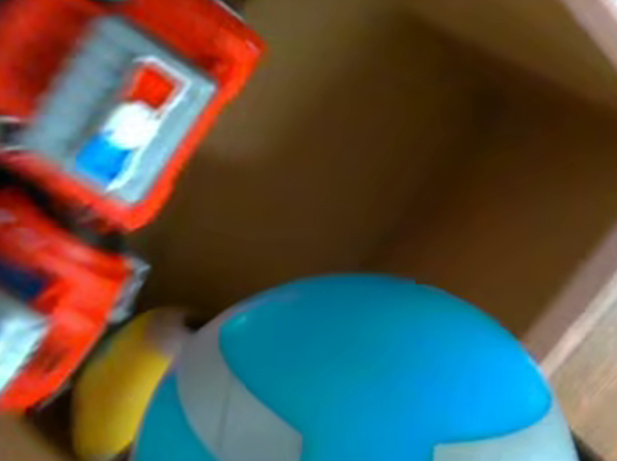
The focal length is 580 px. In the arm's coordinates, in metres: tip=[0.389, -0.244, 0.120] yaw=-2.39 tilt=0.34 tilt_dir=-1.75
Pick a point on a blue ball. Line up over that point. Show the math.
Blue ball: at (352, 403)
Going straight down, the gripper lands at: (267, 217)
Error right in the picture: about -0.007 m (measured parallel to the ground, though from here the point appears right of the landing spot)
Error up in the picture: about 0.017 m (measured parallel to the ground, though from here the point appears below the landing spot)
Picture right, in the arm's axes = (cos(yaw), sin(yaw)) = (cos(-2.39), sin(-2.39)) = (-0.731, -0.683)
Picture up, in the arm's axes = (-sin(yaw), cos(yaw)) = (0.683, -0.731)
Move = error right * picture right + error up * picture up = -0.007 * (-0.731, -0.683) + 0.017 * (0.683, -0.731) = (0.017, -0.008) m
Target = tip + move = (0.389, -0.244) + (0.017, -0.008) = (0.406, -0.252) m
Distance to move = sqrt(0.017^2 + (-0.008)^2) = 0.019 m
Lined up before the move (within 0.02 m)? 0.019 < 0.02, so yes
